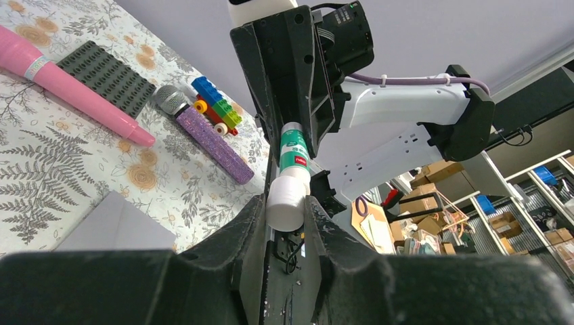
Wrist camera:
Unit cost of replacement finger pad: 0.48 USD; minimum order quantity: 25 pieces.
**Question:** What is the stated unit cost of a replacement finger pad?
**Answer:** The stated unit cost of a replacement finger pad is 0.48 USD.

**Question:** How far is point (191,166) from where the picture was taken?
**Answer:** roughly 20.8 inches

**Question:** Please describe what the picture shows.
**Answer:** A robot gripper holds a small white tube with a green label beside a floral-patterned surface bearing various colourful objects, with another robot arm and shelves of boxes in the background.

**Question:** i need the depth for the white cap seen at (285,198)
**Answer:** roughly 5.4 inches

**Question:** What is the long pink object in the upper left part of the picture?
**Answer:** A pink toy microphone or wand-like object

**Question:** How far does the camera sit from the dark studded plate seen at (108,74)?
**Answer:** roughly 19.1 inches

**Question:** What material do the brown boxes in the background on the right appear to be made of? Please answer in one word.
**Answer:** Cardboard

